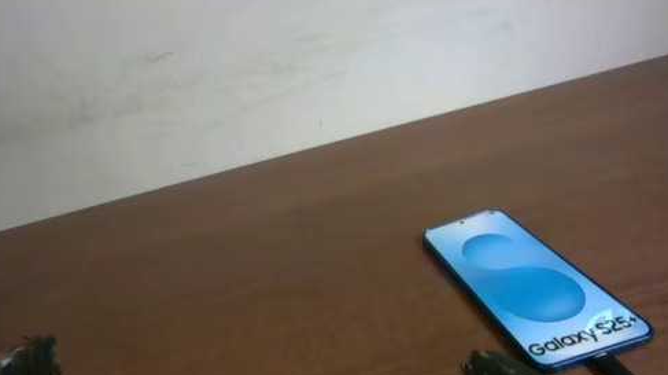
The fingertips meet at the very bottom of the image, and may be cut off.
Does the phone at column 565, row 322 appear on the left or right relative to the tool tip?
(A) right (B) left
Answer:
(A) right
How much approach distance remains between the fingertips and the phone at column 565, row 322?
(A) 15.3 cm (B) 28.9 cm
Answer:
(A) 15.3 cm
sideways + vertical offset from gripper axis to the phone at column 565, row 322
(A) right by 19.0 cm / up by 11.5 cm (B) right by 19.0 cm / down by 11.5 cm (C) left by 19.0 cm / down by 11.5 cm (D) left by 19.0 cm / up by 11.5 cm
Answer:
(B) right by 19.0 cm / down by 11.5 cm
